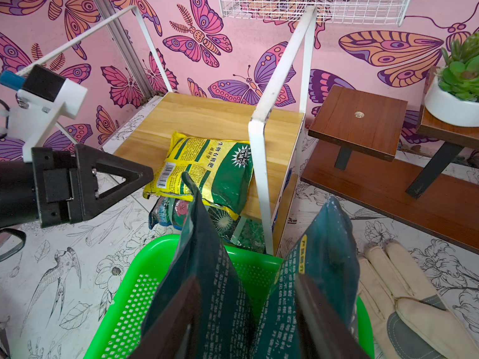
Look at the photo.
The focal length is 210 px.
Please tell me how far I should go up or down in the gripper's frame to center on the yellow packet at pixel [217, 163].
down by 3.6 cm
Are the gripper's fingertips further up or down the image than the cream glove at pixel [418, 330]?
up
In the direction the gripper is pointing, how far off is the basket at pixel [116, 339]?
11.3 cm
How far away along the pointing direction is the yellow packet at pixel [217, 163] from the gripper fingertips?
19.6 cm
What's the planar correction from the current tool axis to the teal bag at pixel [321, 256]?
right by 5.1 cm / down by 3.1 cm
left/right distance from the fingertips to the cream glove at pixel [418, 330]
right by 26.6 cm
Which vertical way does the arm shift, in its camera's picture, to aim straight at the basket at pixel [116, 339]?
down
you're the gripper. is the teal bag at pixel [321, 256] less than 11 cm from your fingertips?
yes
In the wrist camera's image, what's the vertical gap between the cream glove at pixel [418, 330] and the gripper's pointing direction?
down by 27.7 cm
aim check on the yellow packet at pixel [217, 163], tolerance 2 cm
no
